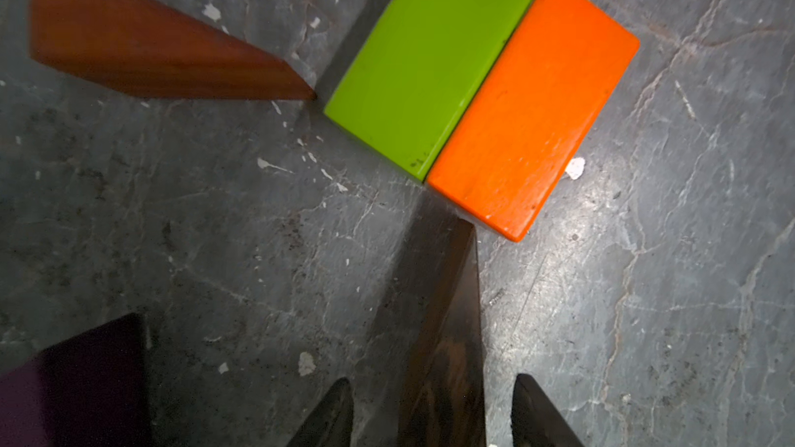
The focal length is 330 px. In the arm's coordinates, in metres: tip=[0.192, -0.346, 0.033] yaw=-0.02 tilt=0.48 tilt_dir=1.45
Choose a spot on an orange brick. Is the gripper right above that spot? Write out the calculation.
Orange brick: pixel (567, 56)
Spot straight below the gripper: (432, 400)
Error right in the picture ≈ 0.033 m
Error up in the picture ≈ 0.087 m
Picture right, in the arm's axes = (cos(yaw), sin(yaw)) = (cos(-0.02), sin(-0.02)) = (1.000, -0.020)
Picture up, in the arm's axes = (-sin(yaw), cos(yaw)) = (0.020, 1.000)
Move = error right × picture right + error up × picture up = 0.033 × (1.000, -0.020) + 0.087 × (0.020, 1.000) = (0.035, 0.086) m
New position = tip + move = (0.192, -0.346) + (0.035, 0.086) = (0.227, -0.260) m
Distance to move = √(0.035² + 0.086²) = 0.093 m
Lined up (within 0.02 m)? 0.093 ≥ 0.02, so no
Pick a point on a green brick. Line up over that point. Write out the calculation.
Green brick: pixel (415, 74)
Spot straight below the gripper: (432, 400)
Error right in the picture ≈ -0.005 m
Error up in the picture ≈ 0.081 m
Picture right, in the arm's axes = (cos(yaw), sin(yaw)) = (cos(-0.02), sin(-0.02)) = (1.000, -0.020)
Picture up, in the arm's axes = (-sin(yaw), cos(yaw)) = (0.020, 1.000)
Move = error right × picture right + error up × picture up = -0.005 × (1.000, -0.020) + 0.081 × (0.020, 1.000) = (-0.003, 0.081) m
New position = tip + move = (0.192, -0.346) + (-0.003, 0.081) = (0.189, -0.265) m
Distance to move = √((-0.003)² + 0.081²) = 0.081 m
Lined up to begin with (within 0.02 m)? 0.081 ≥ 0.02, so no
